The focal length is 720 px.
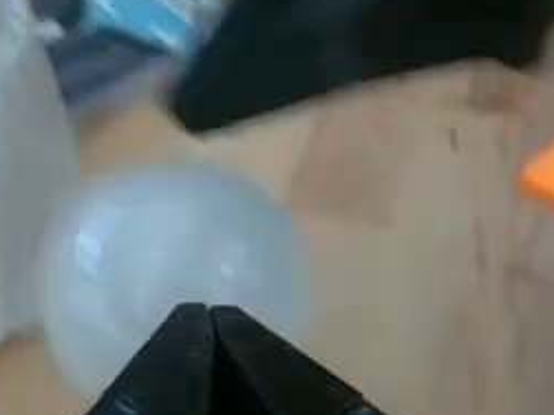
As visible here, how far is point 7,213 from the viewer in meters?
0.243

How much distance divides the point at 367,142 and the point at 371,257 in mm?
70

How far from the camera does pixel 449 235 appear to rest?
32.0 centimetres

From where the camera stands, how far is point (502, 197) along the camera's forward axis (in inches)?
13.08

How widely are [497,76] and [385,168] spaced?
0.281ft

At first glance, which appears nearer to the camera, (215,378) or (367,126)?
(215,378)

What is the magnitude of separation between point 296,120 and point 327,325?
12.3cm

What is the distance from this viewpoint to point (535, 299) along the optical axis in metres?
0.297

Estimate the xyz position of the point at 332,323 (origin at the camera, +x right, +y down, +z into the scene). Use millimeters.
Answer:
(20, 46, 291)

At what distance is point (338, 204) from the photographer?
1.098 feet

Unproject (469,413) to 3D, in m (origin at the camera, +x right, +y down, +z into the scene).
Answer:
(0.064, 0.071, 0.265)

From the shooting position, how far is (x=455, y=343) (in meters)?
0.284

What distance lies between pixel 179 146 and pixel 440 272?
140 mm

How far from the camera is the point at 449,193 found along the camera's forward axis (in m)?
0.336

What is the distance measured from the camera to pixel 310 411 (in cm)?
7.3

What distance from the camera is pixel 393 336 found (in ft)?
0.941

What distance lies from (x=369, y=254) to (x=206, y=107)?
17.8 cm

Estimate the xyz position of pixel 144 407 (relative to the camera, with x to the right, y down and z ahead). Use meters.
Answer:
(-0.013, 0.020, 0.070)

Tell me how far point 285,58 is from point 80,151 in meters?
0.246
